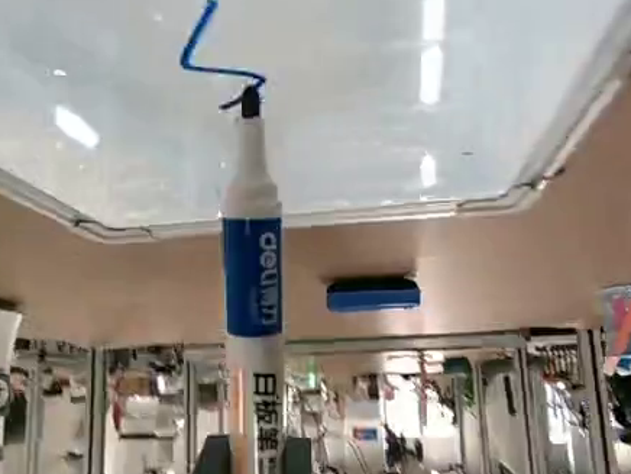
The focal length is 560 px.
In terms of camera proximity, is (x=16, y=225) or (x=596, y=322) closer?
(x=16, y=225)

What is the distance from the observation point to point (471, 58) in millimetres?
211

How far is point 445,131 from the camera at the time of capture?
266mm

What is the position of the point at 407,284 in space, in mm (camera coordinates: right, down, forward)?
(105, 56, 652)

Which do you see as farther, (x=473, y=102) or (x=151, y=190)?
(x=151, y=190)

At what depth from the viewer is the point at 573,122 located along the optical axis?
26.0 cm

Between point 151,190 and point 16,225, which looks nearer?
point 151,190

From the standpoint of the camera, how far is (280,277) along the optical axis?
12.8cm

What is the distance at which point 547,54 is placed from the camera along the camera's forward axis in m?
0.210

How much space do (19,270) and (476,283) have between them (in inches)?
19.96

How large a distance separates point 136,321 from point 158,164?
0.677 metres

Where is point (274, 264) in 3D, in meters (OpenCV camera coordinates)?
(-0.009, 0.006, 0.125)

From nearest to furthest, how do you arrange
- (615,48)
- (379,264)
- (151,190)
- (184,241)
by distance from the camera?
(615,48) < (151,190) < (184,241) < (379,264)

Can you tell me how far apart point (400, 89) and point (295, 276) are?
0.388 metres

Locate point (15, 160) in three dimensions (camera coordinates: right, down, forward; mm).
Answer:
(-150, -38, 276)

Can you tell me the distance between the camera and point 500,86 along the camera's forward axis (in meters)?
0.230

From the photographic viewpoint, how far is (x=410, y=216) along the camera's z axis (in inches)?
14.85

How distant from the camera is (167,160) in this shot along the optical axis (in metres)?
0.285

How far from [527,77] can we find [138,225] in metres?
0.267

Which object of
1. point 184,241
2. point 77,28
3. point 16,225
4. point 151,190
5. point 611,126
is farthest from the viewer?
point 184,241

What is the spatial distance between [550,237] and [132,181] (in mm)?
349

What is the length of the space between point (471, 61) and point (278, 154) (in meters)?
0.107

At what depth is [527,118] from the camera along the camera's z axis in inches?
10.12
